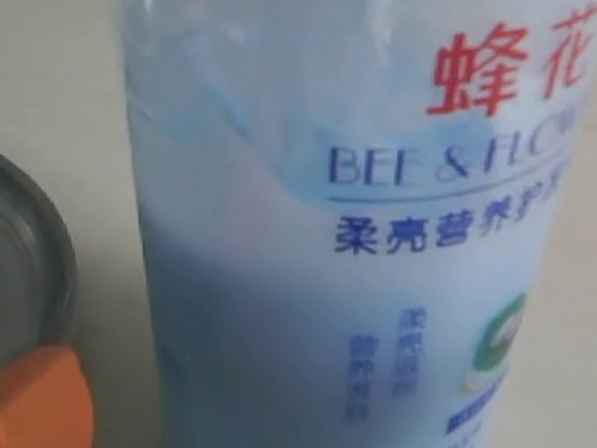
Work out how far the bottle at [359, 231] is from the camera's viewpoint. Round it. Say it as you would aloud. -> twelve centimetres
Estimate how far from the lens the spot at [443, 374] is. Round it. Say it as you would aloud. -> fifteen centimetres
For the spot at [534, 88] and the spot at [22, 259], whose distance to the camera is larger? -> the spot at [22, 259]
